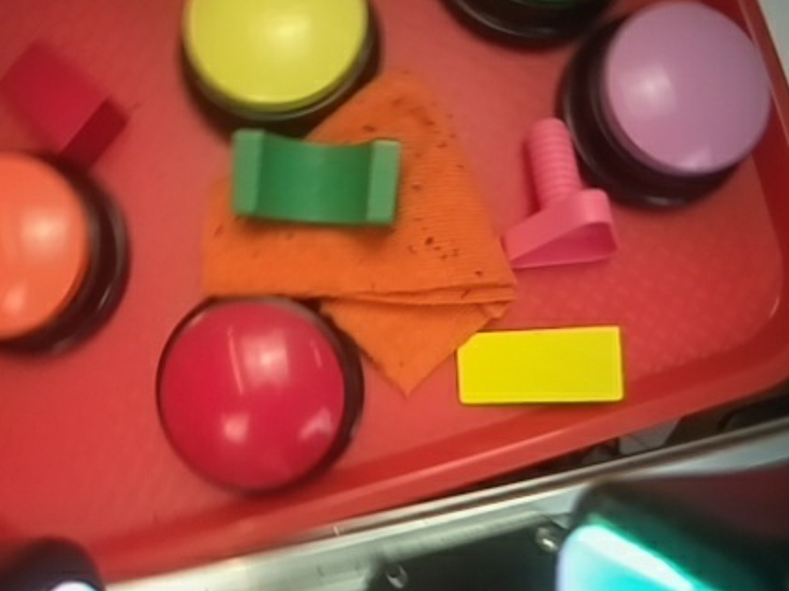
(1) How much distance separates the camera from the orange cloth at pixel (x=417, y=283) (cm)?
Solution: About 24.6 cm.
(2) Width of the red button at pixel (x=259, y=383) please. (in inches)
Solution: About 3.2 in.
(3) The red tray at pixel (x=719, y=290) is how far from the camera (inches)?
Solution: About 10.6 in.
